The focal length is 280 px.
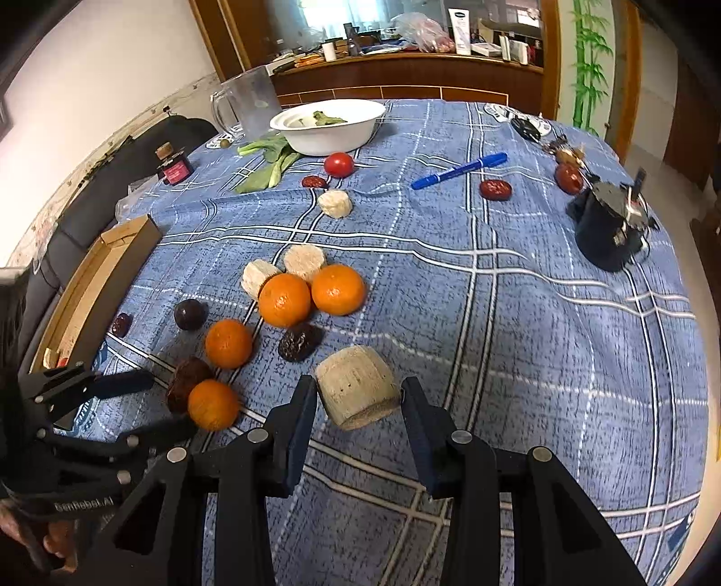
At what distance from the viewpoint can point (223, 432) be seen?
0.150m

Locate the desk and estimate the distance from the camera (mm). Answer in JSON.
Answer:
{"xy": [518, 315], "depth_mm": 153}

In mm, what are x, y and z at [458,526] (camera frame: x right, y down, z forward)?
(23, 48, 44)

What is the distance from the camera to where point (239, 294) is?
0.690ft

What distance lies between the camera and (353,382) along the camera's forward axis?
0.363 feet

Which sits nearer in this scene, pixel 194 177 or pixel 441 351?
pixel 441 351

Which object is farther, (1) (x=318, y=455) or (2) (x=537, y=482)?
(1) (x=318, y=455)

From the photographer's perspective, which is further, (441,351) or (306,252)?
(306,252)

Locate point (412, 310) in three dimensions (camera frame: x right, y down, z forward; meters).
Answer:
(0.036, 0.000, 0.172)

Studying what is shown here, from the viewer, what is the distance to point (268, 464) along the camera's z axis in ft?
0.221

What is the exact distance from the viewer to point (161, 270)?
0.873 feet

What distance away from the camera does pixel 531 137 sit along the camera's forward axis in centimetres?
27.7

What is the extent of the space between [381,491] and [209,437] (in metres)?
0.114

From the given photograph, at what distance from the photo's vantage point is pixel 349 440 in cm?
13.6

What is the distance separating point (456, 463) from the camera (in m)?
0.067

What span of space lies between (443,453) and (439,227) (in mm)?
180

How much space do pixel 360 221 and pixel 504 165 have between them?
18.6 centimetres

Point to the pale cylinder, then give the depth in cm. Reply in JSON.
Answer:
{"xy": [356, 391], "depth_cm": 10.9}

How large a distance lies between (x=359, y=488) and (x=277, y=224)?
228mm
